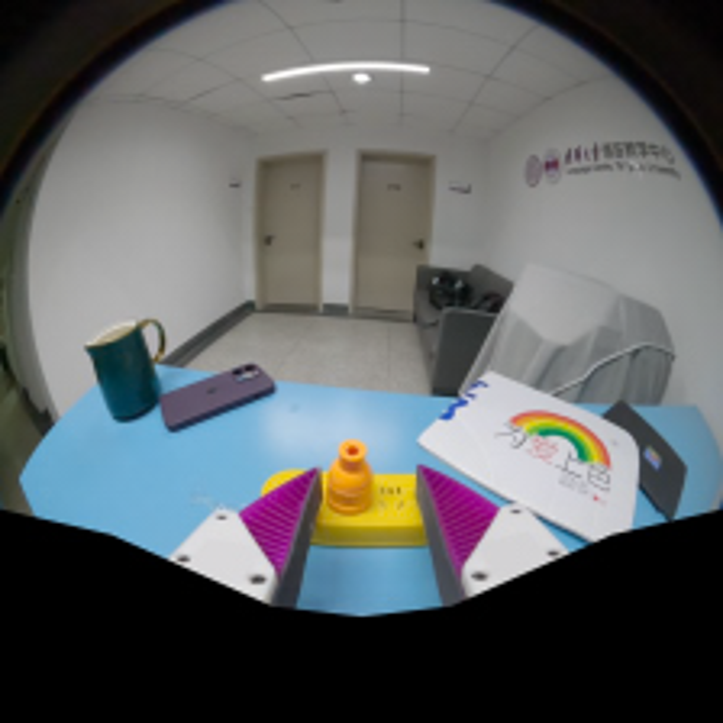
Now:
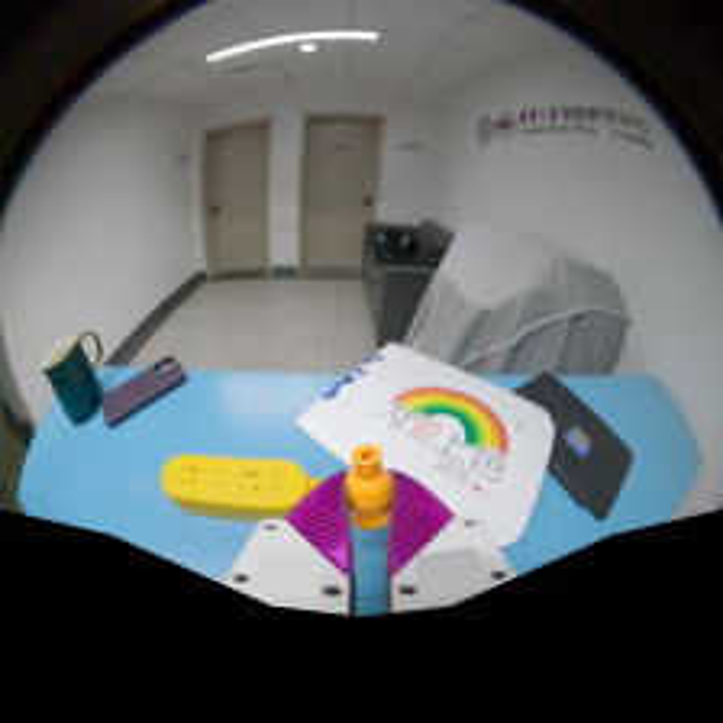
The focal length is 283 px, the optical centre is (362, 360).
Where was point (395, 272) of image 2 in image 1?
[455, 314]
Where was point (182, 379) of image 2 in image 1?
[269, 389]
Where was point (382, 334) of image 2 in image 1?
[440, 375]
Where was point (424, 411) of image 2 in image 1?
[539, 433]
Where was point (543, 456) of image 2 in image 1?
[635, 470]
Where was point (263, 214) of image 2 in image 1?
[316, 250]
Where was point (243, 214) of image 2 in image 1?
[296, 248]
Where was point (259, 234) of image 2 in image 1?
[312, 269]
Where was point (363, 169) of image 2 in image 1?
[415, 211]
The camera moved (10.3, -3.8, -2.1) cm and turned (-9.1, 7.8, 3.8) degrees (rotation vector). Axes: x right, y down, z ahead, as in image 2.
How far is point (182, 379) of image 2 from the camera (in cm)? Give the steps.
Match in image 1: (269, 389)
Lens distortion: too large to triangulate
Estimated depth ≈ 36.7 cm
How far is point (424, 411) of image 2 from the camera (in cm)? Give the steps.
Match in image 1: (539, 433)
Lens distortion: too large to triangulate
Estimated depth ≈ 35.1 cm
